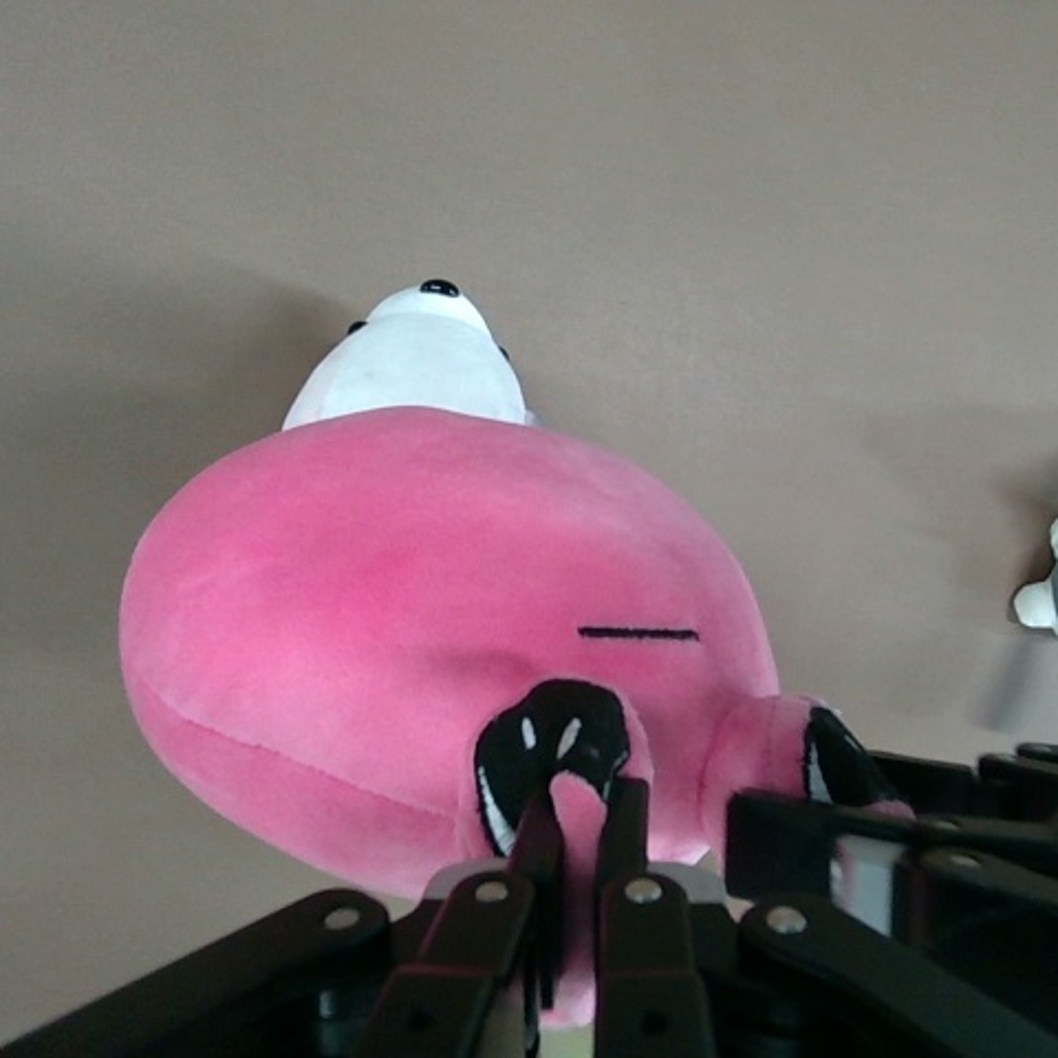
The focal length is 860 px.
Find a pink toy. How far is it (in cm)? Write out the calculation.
Position in the image: (362, 605)
Edges: (127, 684), (758, 608)
Apparent size = √((758 - 127)² + (684 - 608)²) = 636 px
Real size ≈ 14.6 cm
Depth = focal length × real size / apparent size = 860 × 14.6 / 636 = 19.7 cm
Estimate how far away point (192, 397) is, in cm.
44.2
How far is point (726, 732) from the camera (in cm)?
19.0
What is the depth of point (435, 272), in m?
0.480
